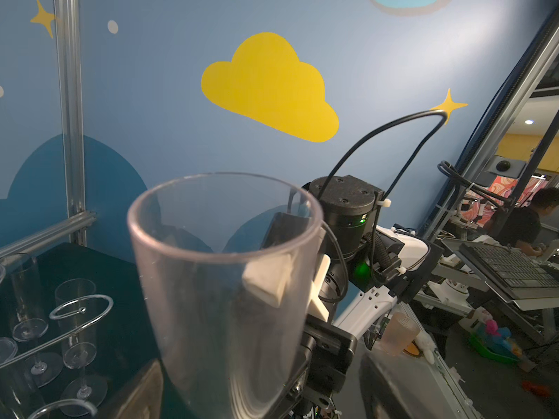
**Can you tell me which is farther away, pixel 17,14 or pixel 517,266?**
pixel 517,266

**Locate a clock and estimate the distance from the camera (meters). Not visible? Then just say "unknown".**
unknown

